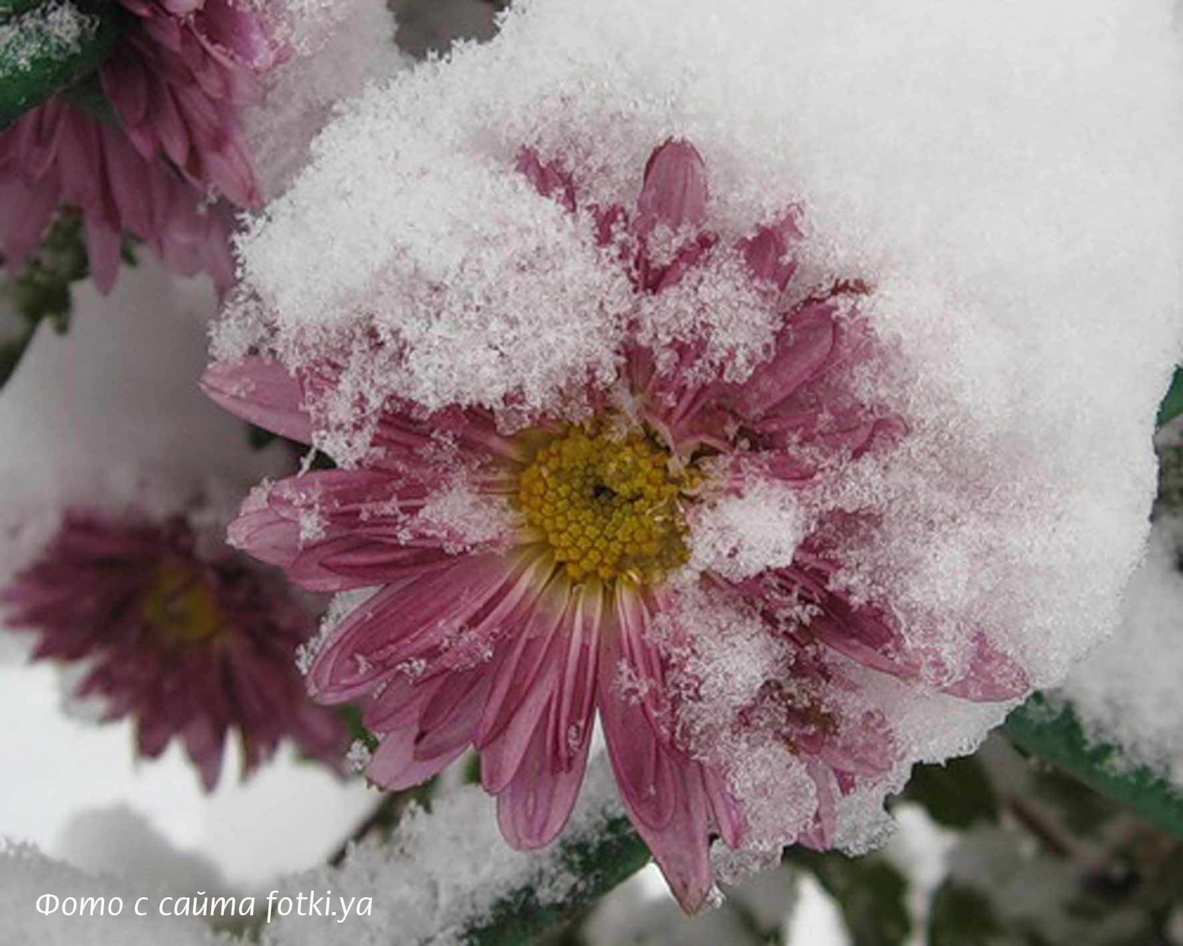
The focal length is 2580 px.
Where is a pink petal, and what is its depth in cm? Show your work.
Location: (632, 722)
Opposite edges: (617, 594), (651, 828)
Apparent span = √((651 - 617)² + (828 - 594)²) = 236 px
Physical span ≈ 1.8 cm
Distance from the camera = focal length · physical span / apparent span = 2580 · 1.8 / 236 = 19.7 cm
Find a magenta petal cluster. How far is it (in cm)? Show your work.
Location: (606, 559)
Opposite edges: (233, 542), (1008, 660)
Apparent span = √((1008 - 233)² + (660 - 542)²) = 784 px
Physical span ≈ 6.0 cm
Distance from the camera = focal length · physical span / apparent span = 2580 · 6.0 / 784 = 19.7 cm
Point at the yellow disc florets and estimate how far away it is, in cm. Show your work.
Location: (607, 505)
Opposite edges: (531, 464), (686, 551)
Apparent span = √((686 - 531)² + (551 - 464)²) = 178 px
Physical span ≈ 1.4 cm
Distance from the camera = focal length · physical span / apparent span = 2580 · 1.4 / 178 = 20.3 cm
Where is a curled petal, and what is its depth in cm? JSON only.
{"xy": [260, 395], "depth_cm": 19.6}
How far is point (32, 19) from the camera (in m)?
0.201
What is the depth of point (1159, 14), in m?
0.200
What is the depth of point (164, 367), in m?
0.290
